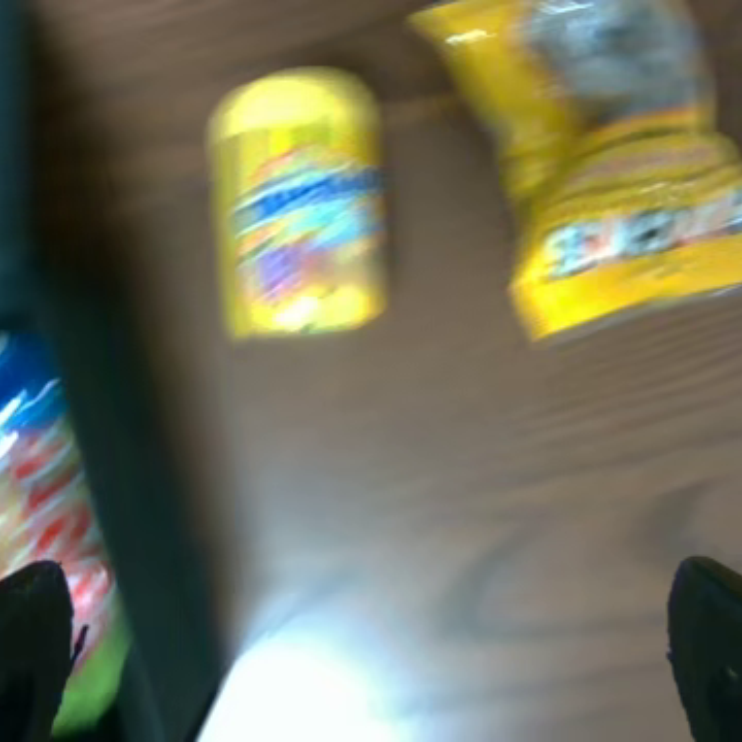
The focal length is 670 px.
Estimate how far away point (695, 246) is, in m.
0.250
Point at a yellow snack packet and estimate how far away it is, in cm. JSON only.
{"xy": [295, 155], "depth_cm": 23.9}
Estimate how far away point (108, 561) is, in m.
0.221
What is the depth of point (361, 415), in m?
0.295
